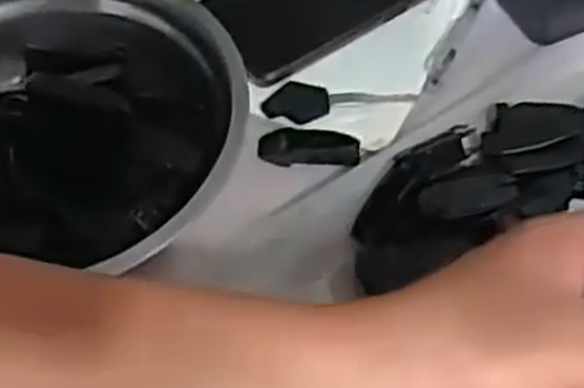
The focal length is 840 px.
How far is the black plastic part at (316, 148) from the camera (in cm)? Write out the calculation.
Opposite edges: (257, 146), (362, 150)
Actual size: about 5.6 cm
Size in pixels = sqrt((362 - 257)^2 + (150 - 146)^2) = 105 px
Depth = focal length * actual size / size in pixels = 840 * 5.6 / 105 = 44.8 cm
